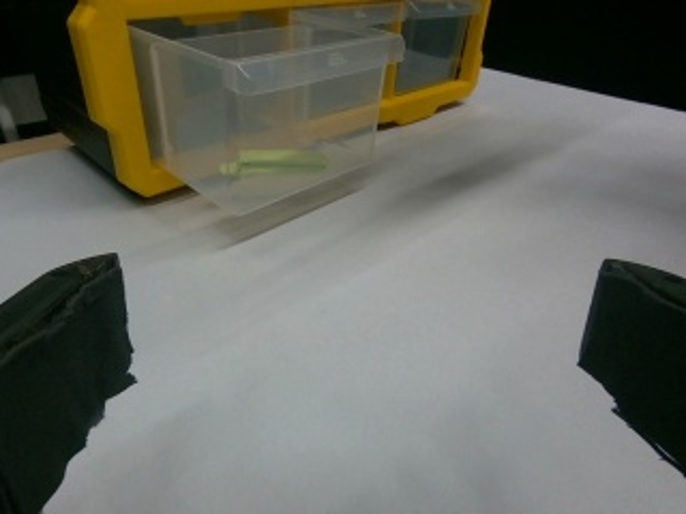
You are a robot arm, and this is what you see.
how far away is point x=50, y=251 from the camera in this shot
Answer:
approx. 246 millimetres
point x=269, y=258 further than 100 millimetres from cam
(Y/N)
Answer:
Y
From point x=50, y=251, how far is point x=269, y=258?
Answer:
approx. 122 millimetres
